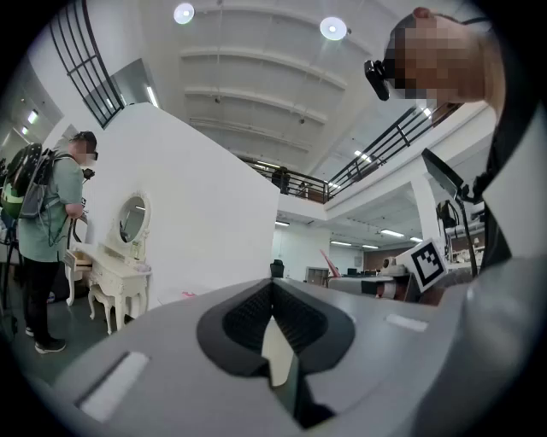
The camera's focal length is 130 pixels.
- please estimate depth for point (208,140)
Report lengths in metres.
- ~1.600 metres
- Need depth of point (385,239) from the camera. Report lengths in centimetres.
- ~502.9 centimetres
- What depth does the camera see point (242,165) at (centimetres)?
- ~160.8 centimetres
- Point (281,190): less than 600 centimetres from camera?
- Yep
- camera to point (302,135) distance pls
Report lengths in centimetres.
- ~484.2 centimetres
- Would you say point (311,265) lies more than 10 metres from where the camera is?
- Nope
